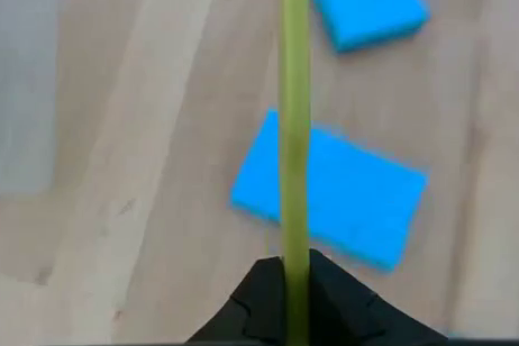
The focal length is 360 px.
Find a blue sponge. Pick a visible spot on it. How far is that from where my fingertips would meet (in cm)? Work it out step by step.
Where the fingertips would meet: at (287, 263), depth ~ 11.0 cm
Blue sponge: at (366, 18), depth ~ 23.1 cm
Forward = object depth - fingertip depth = 23.1 - 11.0 = 12.1 cm
Right of the fingertips ~ 6.2 cm
Down from the fingertips ~ -13.5 cm
Straight-line distance = sqrt(forward**2 + right**2 + down**2) = sqrt(12.1**2 + 6.2**2 + (-13.5)**2) = 19.2 cm
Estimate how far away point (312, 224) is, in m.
0.206
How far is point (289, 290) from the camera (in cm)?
8.7
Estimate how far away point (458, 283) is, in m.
0.216
